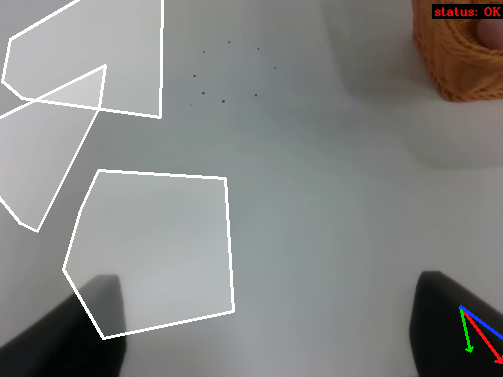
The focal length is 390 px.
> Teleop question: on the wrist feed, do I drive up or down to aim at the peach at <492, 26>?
up
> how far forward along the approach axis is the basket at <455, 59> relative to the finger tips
0.294m
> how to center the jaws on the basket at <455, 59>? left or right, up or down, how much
right 0.197m, then up 0.045m
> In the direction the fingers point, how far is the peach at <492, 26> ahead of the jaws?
0.353m
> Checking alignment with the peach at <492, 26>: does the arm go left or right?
right
